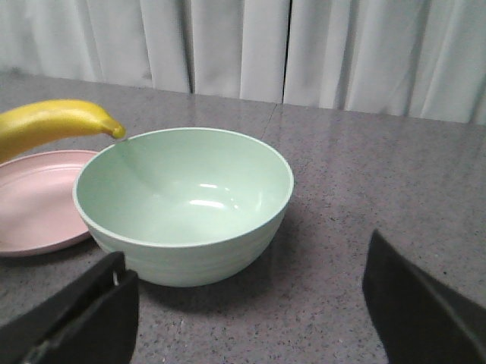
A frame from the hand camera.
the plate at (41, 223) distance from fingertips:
38.1 centimeters
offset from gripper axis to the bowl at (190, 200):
left 6.4 centimeters, down 11.2 centimeters
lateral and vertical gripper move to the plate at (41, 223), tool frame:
left 22.8 centimeters, down 13.0 centimeters
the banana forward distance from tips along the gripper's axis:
24.5 centimeters
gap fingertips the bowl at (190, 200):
32.6 centimeters
